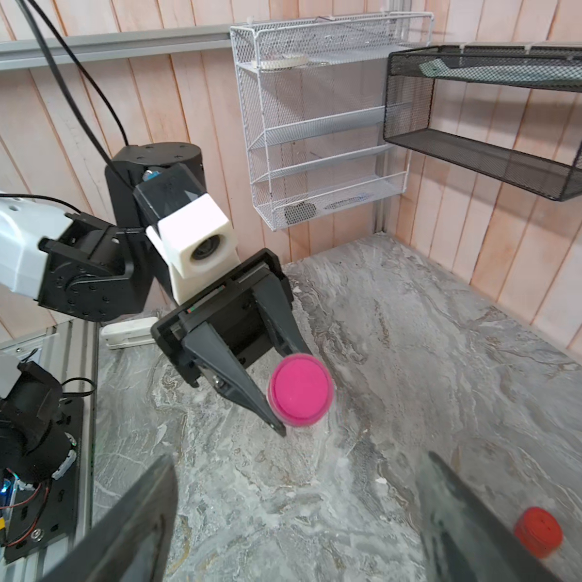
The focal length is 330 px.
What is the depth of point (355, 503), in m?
0.386
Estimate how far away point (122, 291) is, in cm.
27.3
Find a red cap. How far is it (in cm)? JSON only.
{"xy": [537, 530], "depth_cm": 32.3}
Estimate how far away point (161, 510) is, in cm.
8.4
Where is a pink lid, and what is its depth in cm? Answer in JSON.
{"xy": [300, 393], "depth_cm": 16.3}
